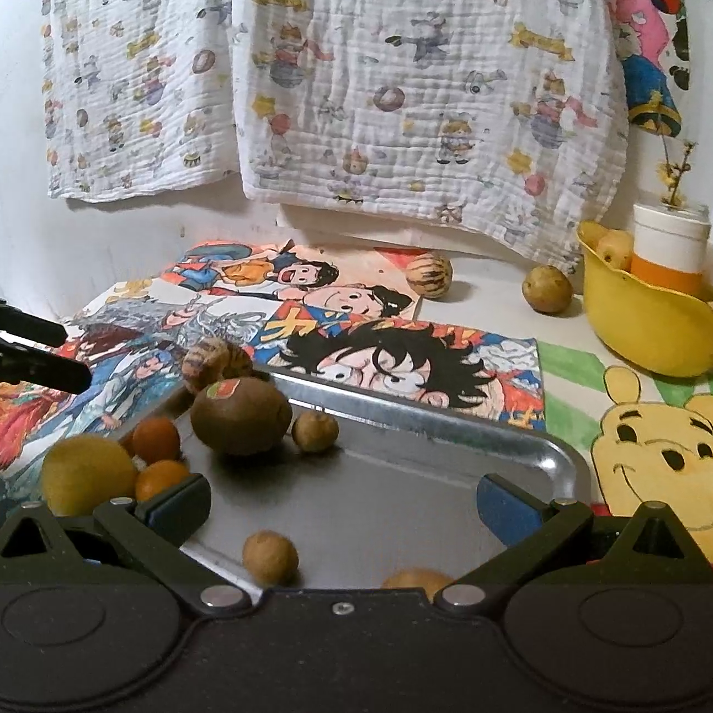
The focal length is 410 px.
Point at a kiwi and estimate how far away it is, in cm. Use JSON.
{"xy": [239, 416], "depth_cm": 23.7}
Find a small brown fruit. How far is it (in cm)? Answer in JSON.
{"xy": [270, 556], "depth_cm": 17.7}
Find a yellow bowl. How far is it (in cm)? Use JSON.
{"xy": [668, 332], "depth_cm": 27.1}
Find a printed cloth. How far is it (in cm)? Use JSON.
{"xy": [138, 75], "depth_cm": 46.2}
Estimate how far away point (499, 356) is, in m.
0.358
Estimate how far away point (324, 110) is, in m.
0.415
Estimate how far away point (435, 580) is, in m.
0.141
